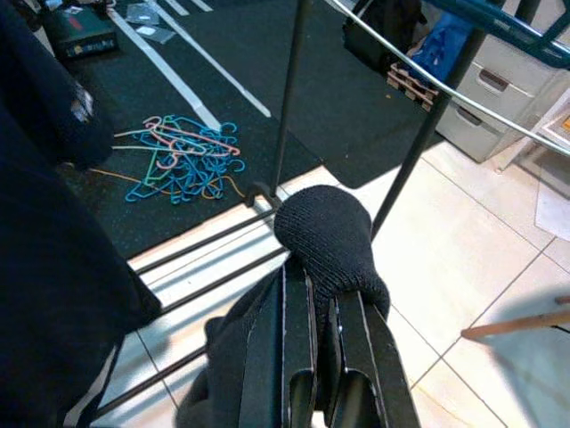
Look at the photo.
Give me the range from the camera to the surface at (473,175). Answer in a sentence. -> The depth is 143.3 cm.
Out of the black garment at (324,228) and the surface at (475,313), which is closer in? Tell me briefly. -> Looks like the black garment at (324,228).
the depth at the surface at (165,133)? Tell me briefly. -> About 120.2 cm.
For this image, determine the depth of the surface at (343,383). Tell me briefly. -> 6.9 cm, roughly.
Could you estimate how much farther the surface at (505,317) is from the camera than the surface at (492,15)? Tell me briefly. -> Roughly 72.8 cm farther from the camera.
